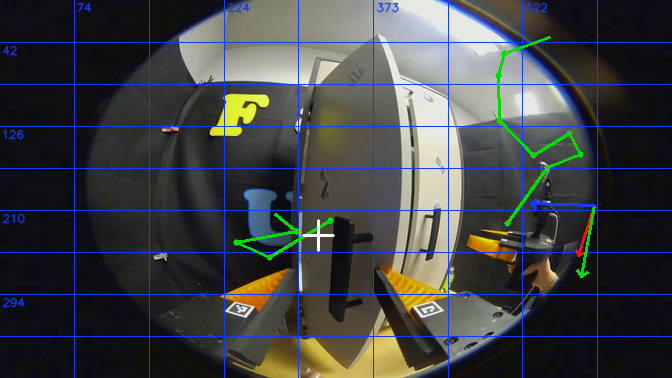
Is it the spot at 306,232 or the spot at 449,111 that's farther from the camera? the spot at 449,111
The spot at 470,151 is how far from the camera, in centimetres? about 104.5 cm
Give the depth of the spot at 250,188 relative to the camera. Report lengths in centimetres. about 78.9 cm
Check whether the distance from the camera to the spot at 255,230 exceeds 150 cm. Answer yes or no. no
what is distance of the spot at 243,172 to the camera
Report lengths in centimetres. about 77.0 cm
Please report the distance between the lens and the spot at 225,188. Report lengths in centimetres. about 72.6 cm
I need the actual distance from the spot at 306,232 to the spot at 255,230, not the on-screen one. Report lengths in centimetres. about 57.2 cm
